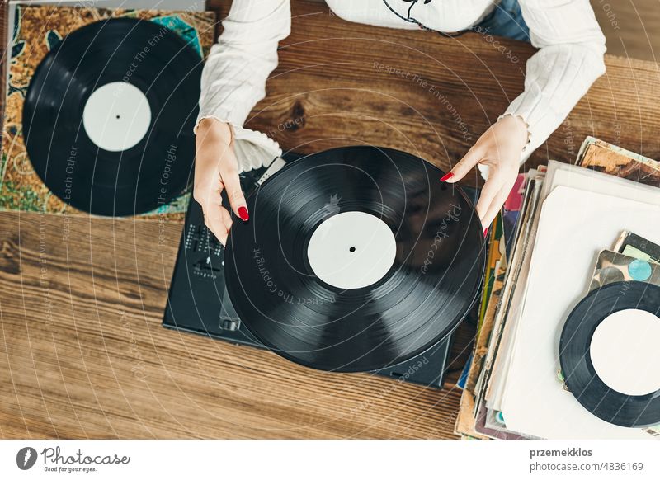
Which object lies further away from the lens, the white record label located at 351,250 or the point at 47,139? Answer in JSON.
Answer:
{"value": "point at 47,139"}
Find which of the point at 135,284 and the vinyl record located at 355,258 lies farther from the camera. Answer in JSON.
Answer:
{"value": "point at 135,284"}
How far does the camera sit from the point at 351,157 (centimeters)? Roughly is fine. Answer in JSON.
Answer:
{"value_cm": 72}
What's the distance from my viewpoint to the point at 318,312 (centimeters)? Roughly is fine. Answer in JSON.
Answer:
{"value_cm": 72}
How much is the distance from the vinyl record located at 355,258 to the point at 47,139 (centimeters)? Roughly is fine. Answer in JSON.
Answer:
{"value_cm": 47}
